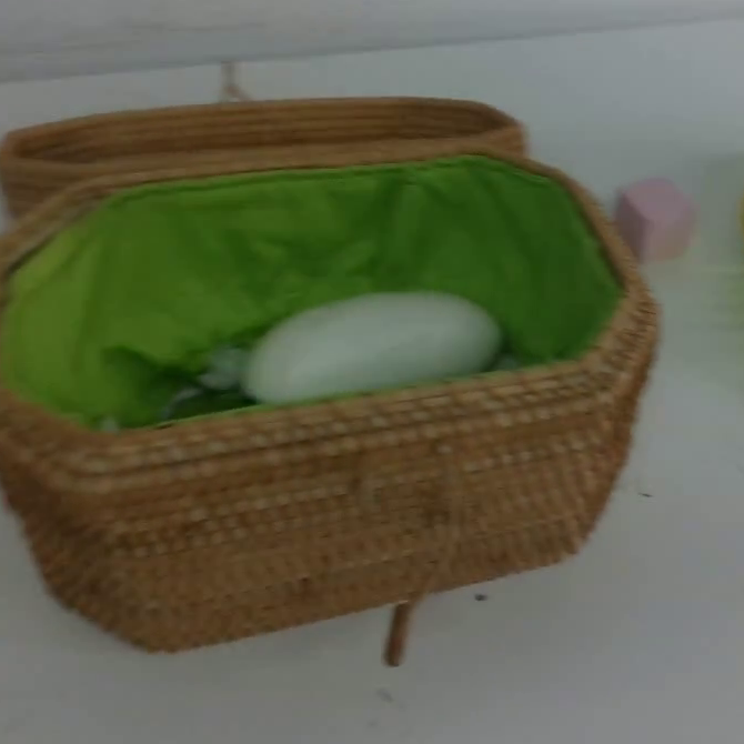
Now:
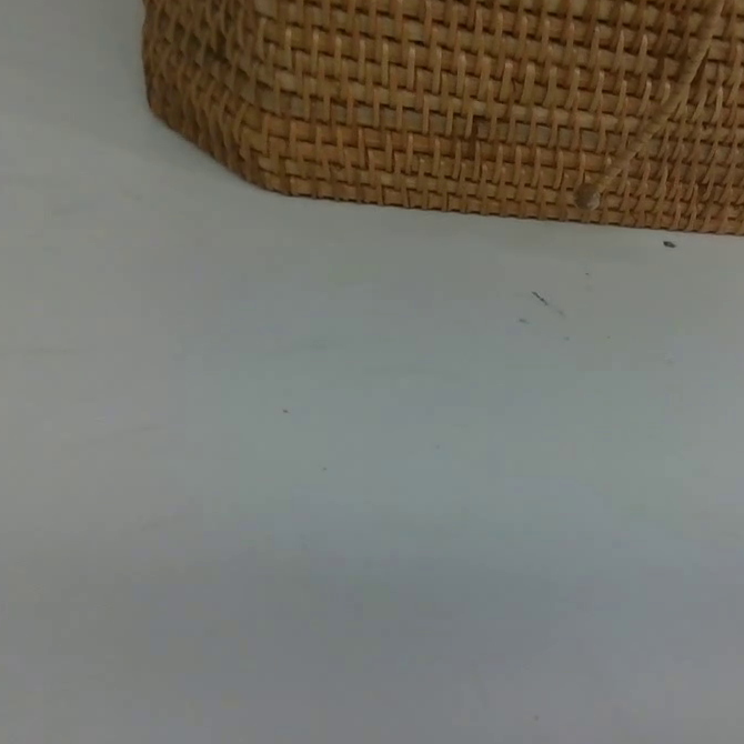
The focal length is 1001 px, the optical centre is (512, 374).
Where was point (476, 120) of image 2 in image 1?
[303, 581]
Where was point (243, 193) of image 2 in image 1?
[139, 663]
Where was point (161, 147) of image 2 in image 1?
[68, 635]
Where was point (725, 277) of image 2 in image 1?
[529, 605]
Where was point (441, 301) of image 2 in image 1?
[307, 721]
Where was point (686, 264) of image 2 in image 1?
[497, 604]
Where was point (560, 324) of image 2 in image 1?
[401, 711]
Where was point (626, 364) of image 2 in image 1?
[456, 734]
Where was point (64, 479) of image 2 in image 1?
out of view
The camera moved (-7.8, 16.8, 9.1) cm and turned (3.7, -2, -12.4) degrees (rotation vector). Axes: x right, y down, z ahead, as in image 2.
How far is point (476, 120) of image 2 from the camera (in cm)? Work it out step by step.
Match in image 1: (303, 581)
Lens distortion: small
Without the rotation = (303, 581) rotated by (-3.7, 2, 12.4) degrees = (290, 600)
Shift in y = 600 - 120 = 480 px
Pixels from centre = 600 - 374 = 226 px
Depth = (focal length * move down - pixels from centre * move ahead) / shift = (1001 * 16.8 - 226 * 9.1) / 480 = (16816.8 - 2056.6) / 480 = 14760.2 / 480 = 30.8 cm
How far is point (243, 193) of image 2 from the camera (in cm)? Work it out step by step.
Match in image 1: (139, 663)
Lens distortion: small
Without the rotation = (139, 663) rotated by (-3.7, 2, 12.4) degrees = (111, 645)
Shift in y = 645 - 193 = 452 px
Pixels from centre = 645 - 374 = 271 px
Depth = (focal length * move down - pixels from centre * move ahead) / shift = (1001 * 16.8 - 271 * 9.1) / 452 = (16816.8 - 2466.1) / 452 = 14350.7 / 452 = 31.7 cm
